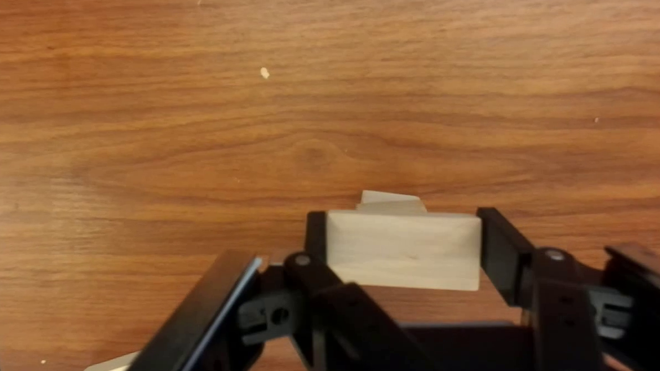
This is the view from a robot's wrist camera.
depth of the point at column 567, row 99 (mm): 201
line length the point at column 347, row 131 to the point at column 84, row 69 (mm): 148
Euclidean the point at column 611, row 211–the point at column 524, row 191 (mm): 46
distance camera to the point at column 84, row 69 (mm): 225
